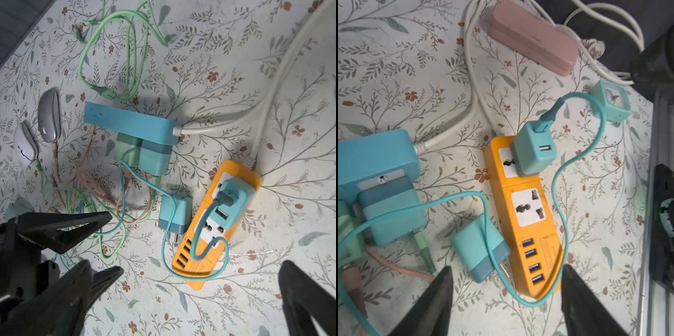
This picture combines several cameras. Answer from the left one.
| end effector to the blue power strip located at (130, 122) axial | 19 centimeters |
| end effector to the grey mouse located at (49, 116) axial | 34 centimeters |
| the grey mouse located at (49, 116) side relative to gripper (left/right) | left |
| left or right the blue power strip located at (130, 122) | left |
